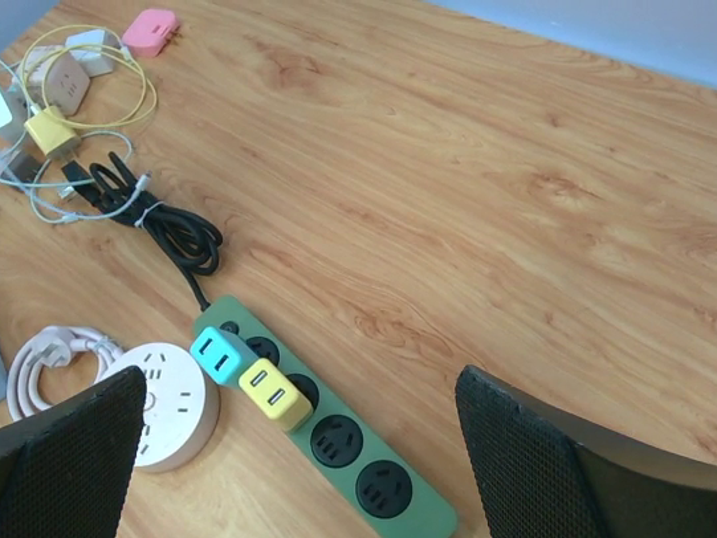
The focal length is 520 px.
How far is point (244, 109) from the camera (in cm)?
55.6
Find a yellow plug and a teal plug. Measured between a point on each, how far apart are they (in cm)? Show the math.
Yellow plug: pixel (263, 380), depth ≈ 33.4 cm
Teal plug: pixel (224, 357), depth ≈ 34.8 cm
Gap in the image plane ≈ 3.1 cm
Depth gap = 34.8 - 33.4 = 1.4 cm
Straight-line distance = √(gap in the image plane² + depth gap²) = √(3.1² + 1.4²) = 3.4 cm
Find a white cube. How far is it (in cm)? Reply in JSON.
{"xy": [94, 62], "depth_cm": 62.4}
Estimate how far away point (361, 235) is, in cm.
45.4
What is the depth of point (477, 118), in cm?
47.8
